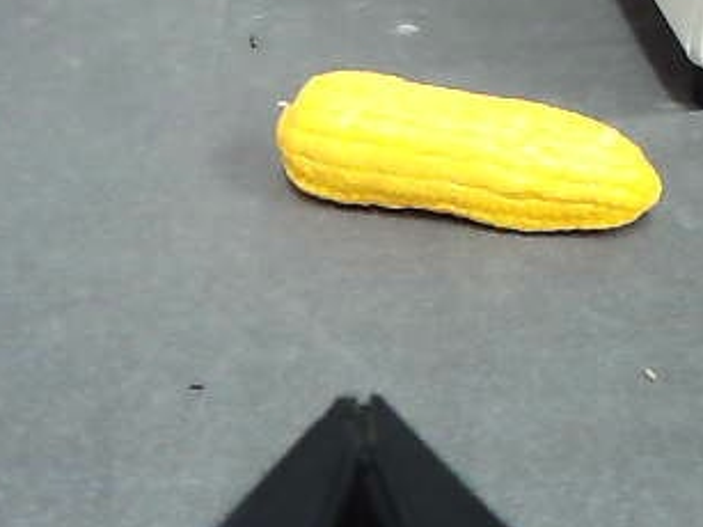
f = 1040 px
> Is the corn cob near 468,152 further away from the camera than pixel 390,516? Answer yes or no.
yes
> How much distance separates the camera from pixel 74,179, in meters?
0.399
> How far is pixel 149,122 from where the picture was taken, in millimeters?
437
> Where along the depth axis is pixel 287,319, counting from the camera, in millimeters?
330
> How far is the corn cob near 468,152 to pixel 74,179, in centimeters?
15.4
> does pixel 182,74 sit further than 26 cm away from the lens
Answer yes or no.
yes
